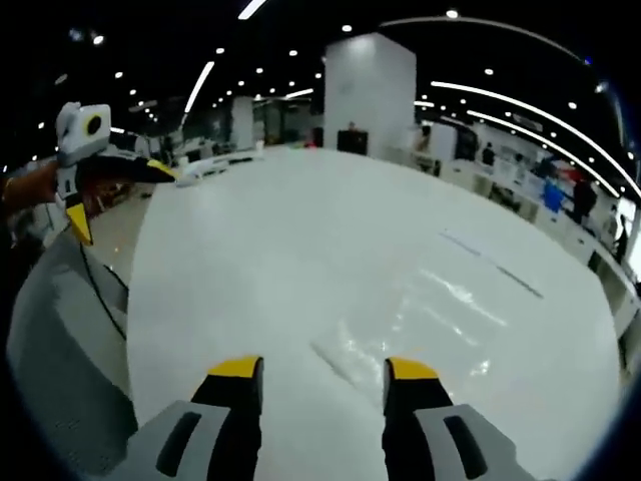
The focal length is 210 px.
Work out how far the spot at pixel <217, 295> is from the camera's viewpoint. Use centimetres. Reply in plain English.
Seen from the camera, the spot at pixel <217, 295> lies at a depth of 25.0 cm.
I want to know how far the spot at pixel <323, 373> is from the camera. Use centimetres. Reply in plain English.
The range from the camera to the spot at pixel <323, 373> is 17.5 cm.
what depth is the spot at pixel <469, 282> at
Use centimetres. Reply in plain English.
The spot at pixel <469, 282> appears at a camera distance of 28.1 cm.
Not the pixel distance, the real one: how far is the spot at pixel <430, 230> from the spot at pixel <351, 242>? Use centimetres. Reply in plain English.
The Euclidean distance from the spot at pixel <430, 230> to the spot at pixel <351, 242> measures 19.4 cm.
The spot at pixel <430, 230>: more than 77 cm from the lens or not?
nope
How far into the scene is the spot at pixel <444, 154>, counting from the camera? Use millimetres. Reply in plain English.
The estimated depth of the spot at pixel <444, 154> from the camera is 1886 mm.
